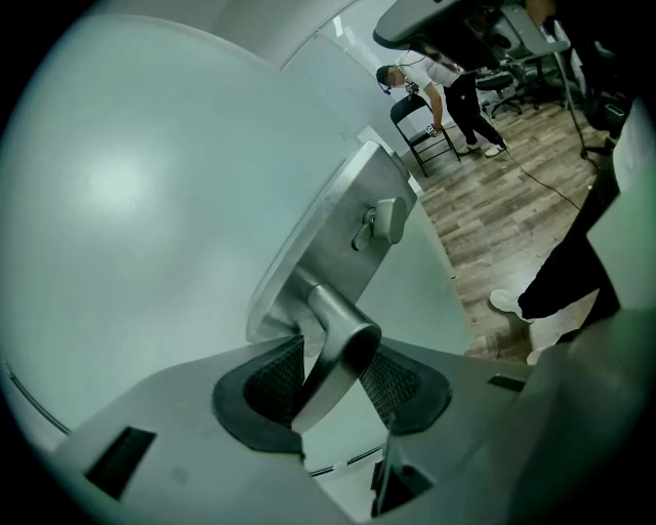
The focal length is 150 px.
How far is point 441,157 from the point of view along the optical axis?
1496 mm

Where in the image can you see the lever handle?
(336, 342)

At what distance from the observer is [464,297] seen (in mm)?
804

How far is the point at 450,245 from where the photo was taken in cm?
102.6

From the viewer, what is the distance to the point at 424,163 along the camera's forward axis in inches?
65.89

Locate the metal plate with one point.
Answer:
(342,232)
